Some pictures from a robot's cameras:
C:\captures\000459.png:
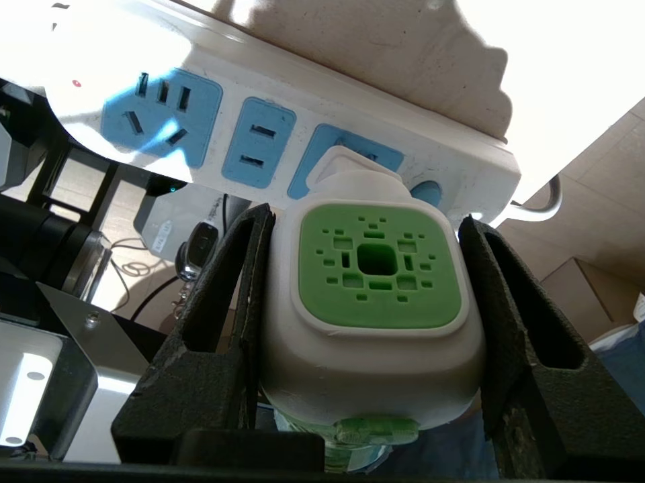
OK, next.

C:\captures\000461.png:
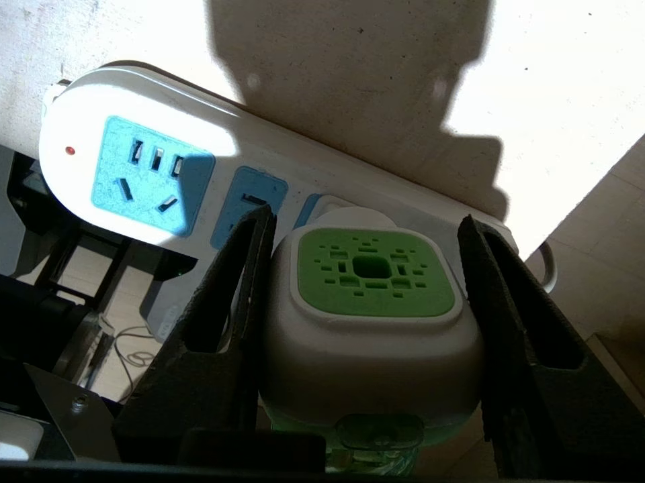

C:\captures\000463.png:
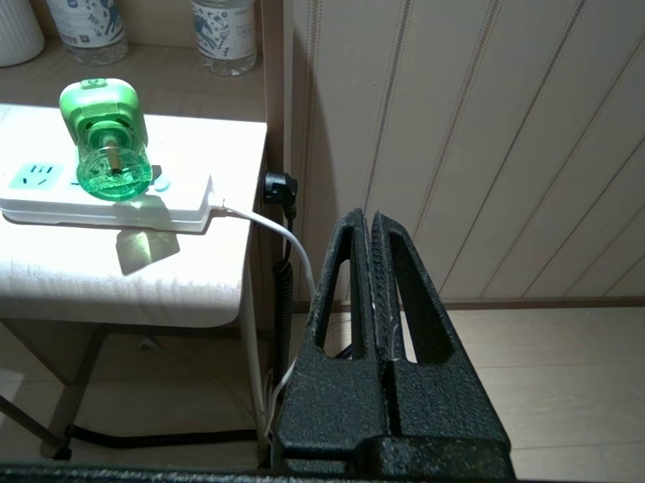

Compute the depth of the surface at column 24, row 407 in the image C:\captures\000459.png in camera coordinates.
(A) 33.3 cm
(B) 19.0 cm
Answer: A
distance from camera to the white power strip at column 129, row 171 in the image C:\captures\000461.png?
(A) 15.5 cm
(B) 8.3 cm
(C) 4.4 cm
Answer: A
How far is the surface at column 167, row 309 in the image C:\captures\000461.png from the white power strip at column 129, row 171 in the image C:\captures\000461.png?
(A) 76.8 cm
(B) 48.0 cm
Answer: A
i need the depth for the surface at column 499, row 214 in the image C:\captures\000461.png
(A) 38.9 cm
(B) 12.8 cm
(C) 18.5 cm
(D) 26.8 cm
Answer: C
